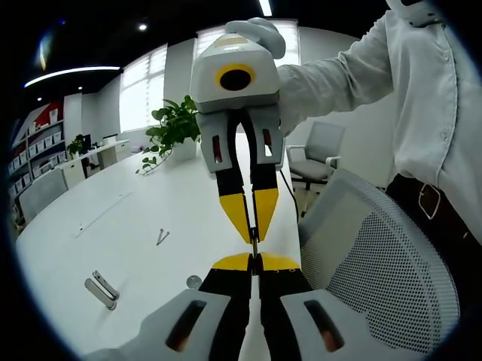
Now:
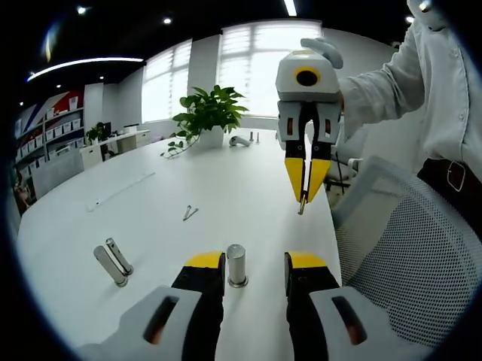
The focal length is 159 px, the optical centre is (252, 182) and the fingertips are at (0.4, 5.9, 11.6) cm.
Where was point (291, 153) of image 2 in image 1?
[226, 189]
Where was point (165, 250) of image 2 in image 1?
[144, 275]
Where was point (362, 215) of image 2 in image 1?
[328, 231]
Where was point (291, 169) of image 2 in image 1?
[231, 209]
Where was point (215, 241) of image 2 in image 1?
[186, 265]
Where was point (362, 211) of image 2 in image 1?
[329, 228]
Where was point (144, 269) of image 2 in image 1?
[129, 293]
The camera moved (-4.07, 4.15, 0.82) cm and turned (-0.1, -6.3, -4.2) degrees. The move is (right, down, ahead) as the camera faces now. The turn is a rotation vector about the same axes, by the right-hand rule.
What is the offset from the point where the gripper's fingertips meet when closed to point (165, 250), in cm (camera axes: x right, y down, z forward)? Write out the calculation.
In image 1: (144, 275)
Lens distortion: too large to triangulate
Depth by eye ≈ 21.0 cm
Right of the camera ≈ -13.9 cm
Down from the camera ≈ 10.7 cm
From the fingertips = (right, down, depth) - fingertips = (-13.9, 10.7, 21.0) - (0.4, 5.9, 11.6) = (-14.3, 4.8, 9.4) cm
Between the fingers? no
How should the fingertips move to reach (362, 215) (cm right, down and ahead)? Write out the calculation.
In image 1: (328, 231)
Lens distortion: noticeable, but triangulation still works here
Without the rotation = (328, 231) rotated by (0.1, 6.3, 4.2) degrees = (347, 240)
Disparity in y = 240 - 215 = 25 px
Pixels from centre = 240 - 182 = 58 px
Depth = (focal length × move down - pixels from centre × move ahead) / disparity = (159 × 4.15 - 58 × 0.82) / 25 = (659.85 - 47.56) / 25 = 612.29 / 25 = 24.5 cm
Right of the camera ≈ 21.0 cm
Down from the camera ≈ 6.2 cm
From the fingertips = (right, down, depth) - fingertips = (21.0, 6.2, 24.5) - (0.4, 5.9, 11.6) = (20.6, 0.3, 12.9) cm
Between the fingers? no
